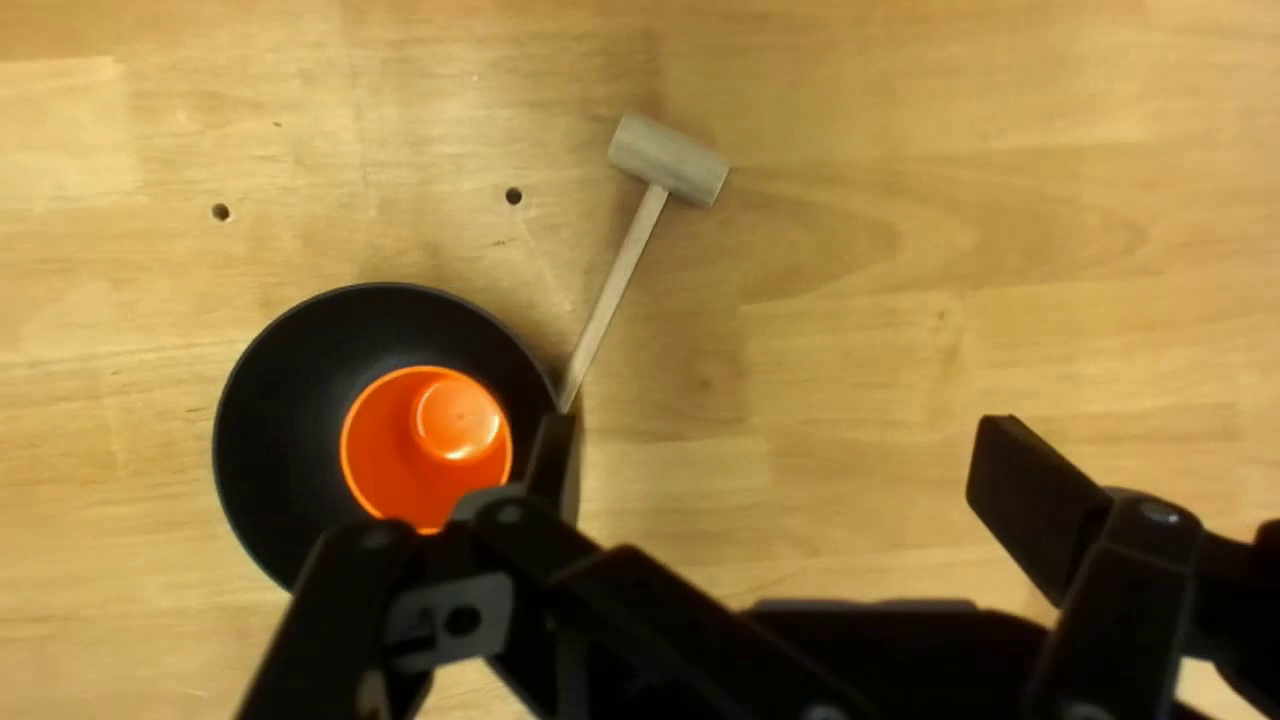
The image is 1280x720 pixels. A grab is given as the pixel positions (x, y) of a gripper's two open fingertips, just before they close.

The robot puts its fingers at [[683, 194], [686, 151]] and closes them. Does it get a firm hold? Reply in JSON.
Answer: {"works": false, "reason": "too_narrow"}

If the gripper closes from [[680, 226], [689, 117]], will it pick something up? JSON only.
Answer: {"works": true}

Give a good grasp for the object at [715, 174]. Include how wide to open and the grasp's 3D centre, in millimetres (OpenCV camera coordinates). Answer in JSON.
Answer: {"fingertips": [[594, 259], [649, 286]], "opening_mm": 34, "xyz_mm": [-12, -51, 412]}

